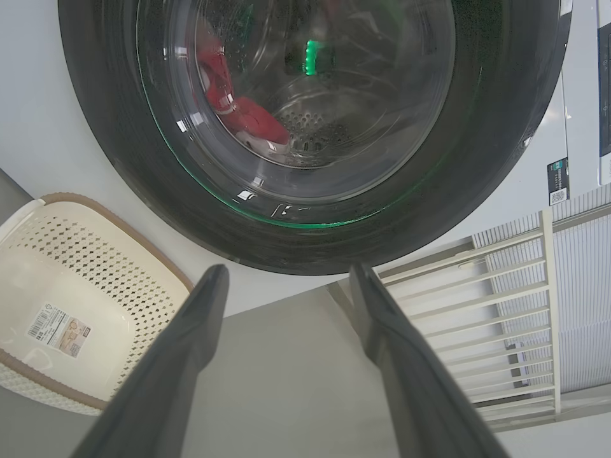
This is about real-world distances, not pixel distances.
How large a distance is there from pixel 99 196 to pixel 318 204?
0.31 metres

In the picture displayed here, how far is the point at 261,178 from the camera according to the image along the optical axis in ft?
1.36

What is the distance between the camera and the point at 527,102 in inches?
11.52

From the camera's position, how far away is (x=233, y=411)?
0.68 meters

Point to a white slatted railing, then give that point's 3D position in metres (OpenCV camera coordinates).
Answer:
(485,305), at (0.879, 0.375, 1.553)

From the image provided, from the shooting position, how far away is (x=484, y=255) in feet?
4.54

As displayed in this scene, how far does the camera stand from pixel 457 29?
30.6cm

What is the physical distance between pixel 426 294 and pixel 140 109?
151.9 cm

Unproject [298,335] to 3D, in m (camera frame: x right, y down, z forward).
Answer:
(-0.024, 0.377, 1.101)

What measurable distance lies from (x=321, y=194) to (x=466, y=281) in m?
1.29

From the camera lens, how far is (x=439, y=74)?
0.34 metres

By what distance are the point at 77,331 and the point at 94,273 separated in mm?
88

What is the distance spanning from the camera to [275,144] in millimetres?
473

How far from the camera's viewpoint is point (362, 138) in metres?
0.44

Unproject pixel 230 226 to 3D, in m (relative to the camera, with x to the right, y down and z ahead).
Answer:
(-0.097, -0.003, 0.396)

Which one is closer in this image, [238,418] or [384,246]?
[384,246]

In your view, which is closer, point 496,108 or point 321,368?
point 496,108
